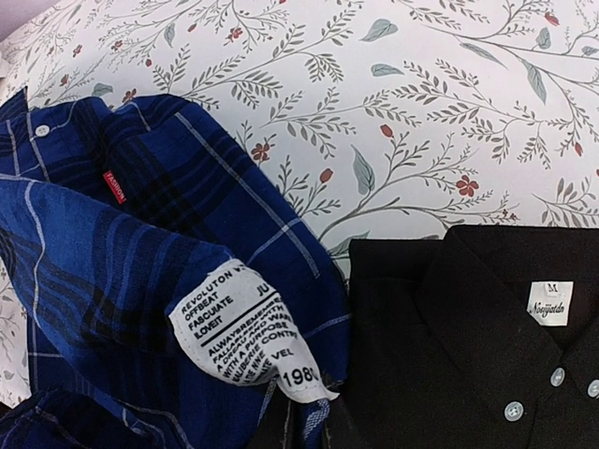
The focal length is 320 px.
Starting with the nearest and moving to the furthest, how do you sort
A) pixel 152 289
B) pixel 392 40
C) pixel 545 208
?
1. pixel 152 289
2. pixel 545 208
3. pixel 392 40

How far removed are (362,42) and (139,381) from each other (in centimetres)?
27.0

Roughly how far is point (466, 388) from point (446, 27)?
252mm

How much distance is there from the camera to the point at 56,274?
0.137 meters

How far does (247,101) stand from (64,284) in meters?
0.170

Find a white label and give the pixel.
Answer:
[239,338]

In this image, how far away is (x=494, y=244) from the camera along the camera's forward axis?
0.152 metres

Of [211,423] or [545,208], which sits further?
[545,208]

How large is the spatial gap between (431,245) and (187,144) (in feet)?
0.558

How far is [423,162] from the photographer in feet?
0.629

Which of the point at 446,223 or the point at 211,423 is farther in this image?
the point at 446,223

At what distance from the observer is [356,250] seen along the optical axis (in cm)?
18.4

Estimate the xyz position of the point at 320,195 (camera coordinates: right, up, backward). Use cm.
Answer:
(1.2, 1.7, -20.0)

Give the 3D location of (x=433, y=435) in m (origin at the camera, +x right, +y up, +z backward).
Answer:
(0.076, -0.122, -0.145)

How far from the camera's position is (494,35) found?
0.633 feet

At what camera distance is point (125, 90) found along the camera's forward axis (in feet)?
0.791

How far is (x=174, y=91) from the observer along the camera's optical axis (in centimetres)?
23.0

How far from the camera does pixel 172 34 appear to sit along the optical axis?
0.791 ft
